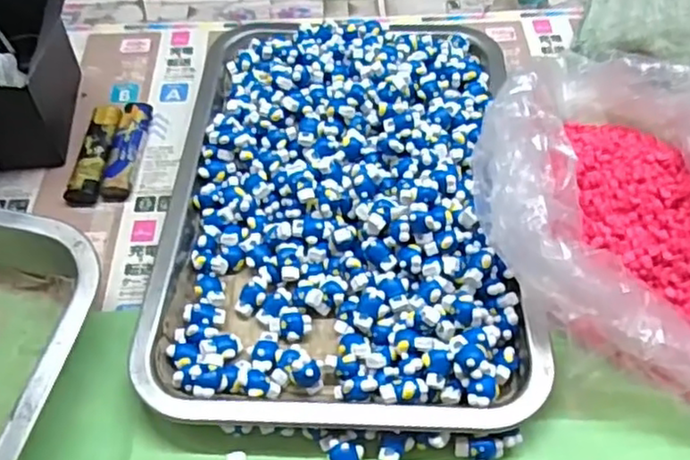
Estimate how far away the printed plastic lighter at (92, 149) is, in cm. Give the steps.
Edges: (113, 104), (77, 207)
True size ≈ 7.3 cm
Size in pixels = √((113 - 77)² + (207 - 104)²) = 109 px
Focal length ≈ 660 px
Distance from the camera = focal length × true size / size in pixels = 660 × 7.3 / 109 = 44.2 cm
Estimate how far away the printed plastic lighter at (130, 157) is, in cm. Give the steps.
Edges: (141, 102), (111, 201)
True size ≈ 7.0 cm
Size in pixels = √((141 - 111)² + (201 - 102)²) = 103 px
Distance from the camera = focal length × true size / size in pixels = 660 × 7.0 / 103 = 44.9 cm
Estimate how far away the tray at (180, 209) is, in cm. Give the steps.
Edges: (128, 352), (553, 352)
True size ≈ 25.6 cm
Size in pixels = 553 - 128 = 425 px
Distance from the camera = focal length × true size / size in pixels = 660 × 25.6 / 425 = 39.8 cm
